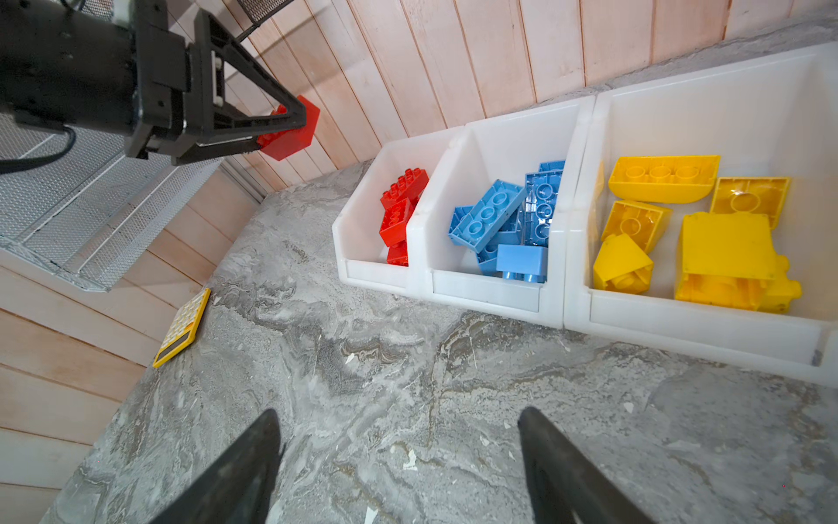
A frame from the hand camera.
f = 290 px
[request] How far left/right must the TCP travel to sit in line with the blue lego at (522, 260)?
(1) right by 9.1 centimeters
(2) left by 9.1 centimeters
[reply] 1
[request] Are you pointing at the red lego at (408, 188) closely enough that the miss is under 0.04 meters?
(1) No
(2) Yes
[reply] 2
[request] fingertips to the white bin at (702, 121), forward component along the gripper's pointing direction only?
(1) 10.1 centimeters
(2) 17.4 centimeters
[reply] 2
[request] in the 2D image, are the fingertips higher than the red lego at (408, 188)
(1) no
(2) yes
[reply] 1
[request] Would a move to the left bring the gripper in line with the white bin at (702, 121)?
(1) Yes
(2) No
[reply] 2
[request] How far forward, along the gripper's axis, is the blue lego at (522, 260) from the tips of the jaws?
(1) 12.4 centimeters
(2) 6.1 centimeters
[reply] 1
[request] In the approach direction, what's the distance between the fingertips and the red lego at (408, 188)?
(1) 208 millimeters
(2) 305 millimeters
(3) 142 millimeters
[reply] 2
